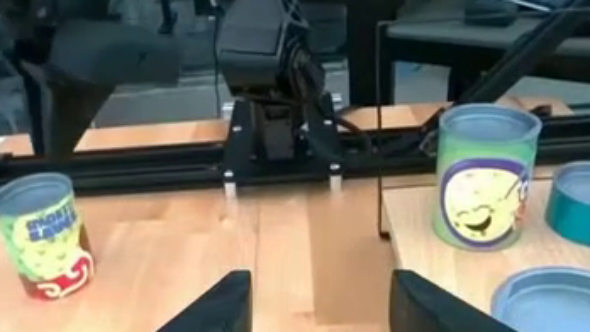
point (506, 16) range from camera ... 30 inches
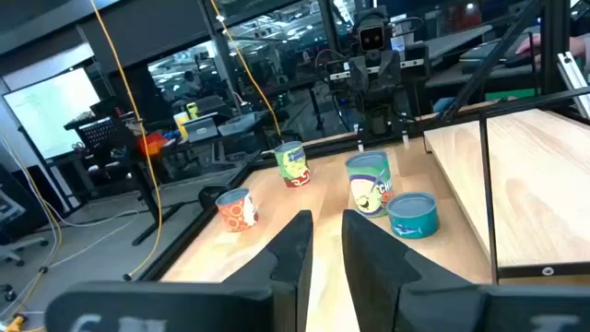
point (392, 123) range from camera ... 29 inches
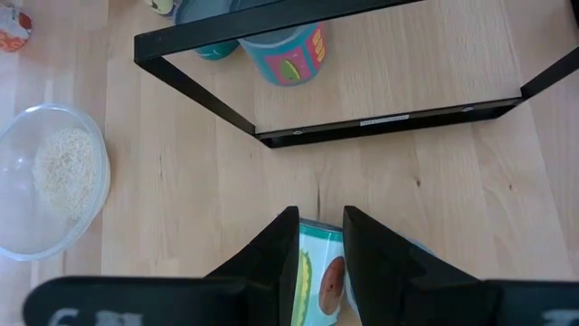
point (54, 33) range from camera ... 15 inches
